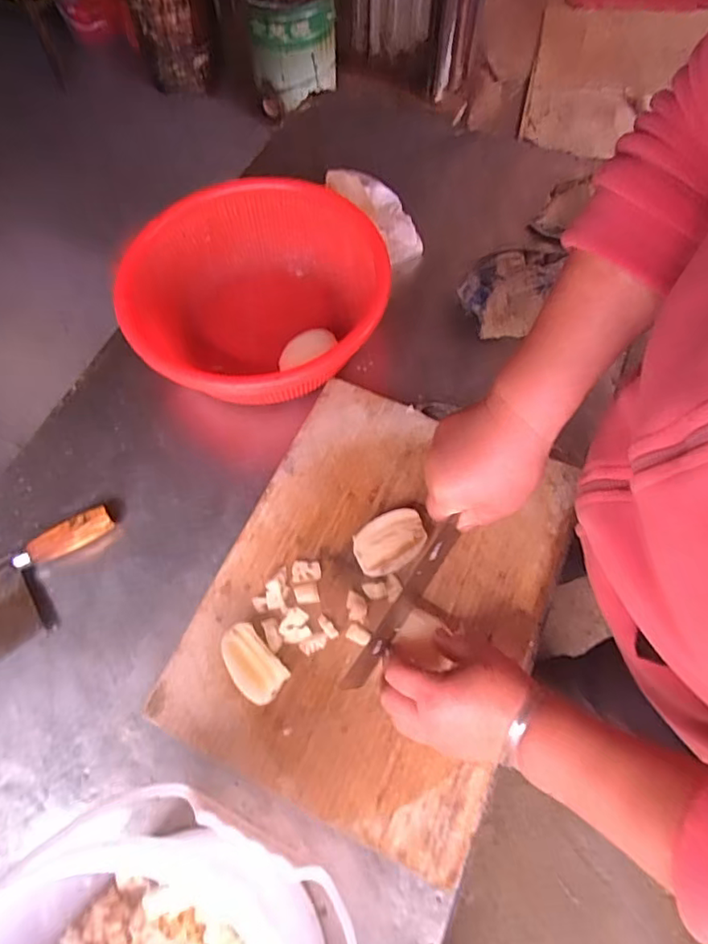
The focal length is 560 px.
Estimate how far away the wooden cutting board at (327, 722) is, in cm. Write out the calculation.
Opposite edges: (560, 463), (355, 841)
Real size ≈ 41.5 cm
Size in pixels = √((560 - 355)² + (841 - 463)²) = 430 px
Distance = focal length × real size / size in pixels = 560 × 41.5 / 430 = 54.0 cm
